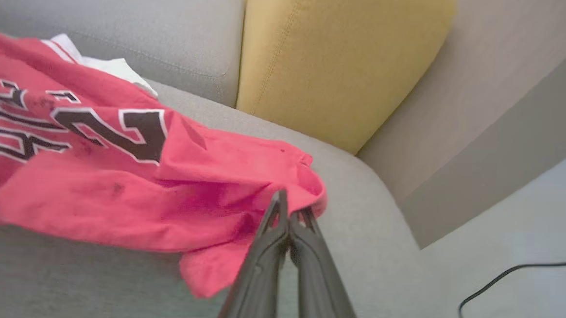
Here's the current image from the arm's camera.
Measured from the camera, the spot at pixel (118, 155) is 0.165 metres away.
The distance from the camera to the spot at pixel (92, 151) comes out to 0.164 metres.
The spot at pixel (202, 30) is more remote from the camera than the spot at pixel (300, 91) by 0.123 metres.
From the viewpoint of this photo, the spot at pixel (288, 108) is 0.484 metres away.
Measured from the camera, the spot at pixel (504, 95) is 0.356 metres away.
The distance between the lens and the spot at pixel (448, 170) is 0.421 metres.
